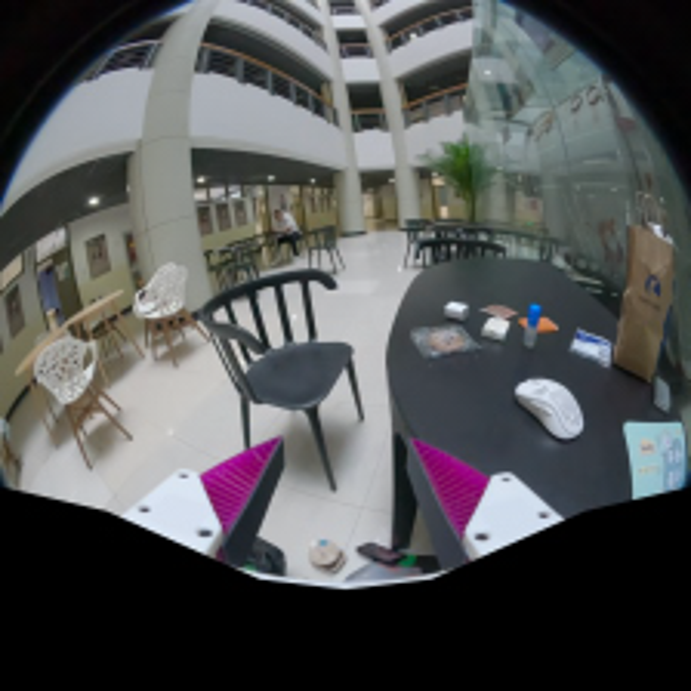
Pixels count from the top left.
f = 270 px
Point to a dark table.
<495, 384>
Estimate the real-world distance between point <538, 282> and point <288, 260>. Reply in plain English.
A string stretched from point <538, 282> to point <288, 260> would measure 228.6 inches.
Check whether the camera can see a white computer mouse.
Yes.
